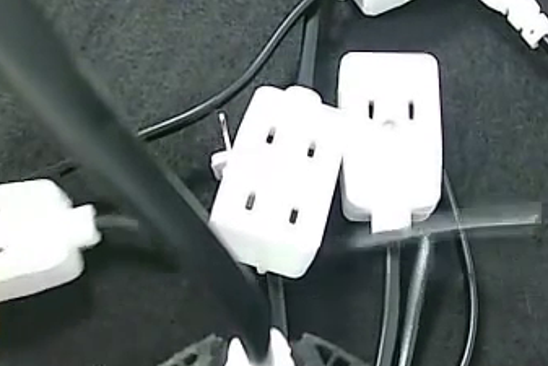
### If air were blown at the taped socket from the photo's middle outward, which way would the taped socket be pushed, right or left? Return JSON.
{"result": "right"}

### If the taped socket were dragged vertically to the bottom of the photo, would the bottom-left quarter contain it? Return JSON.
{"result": "no"}

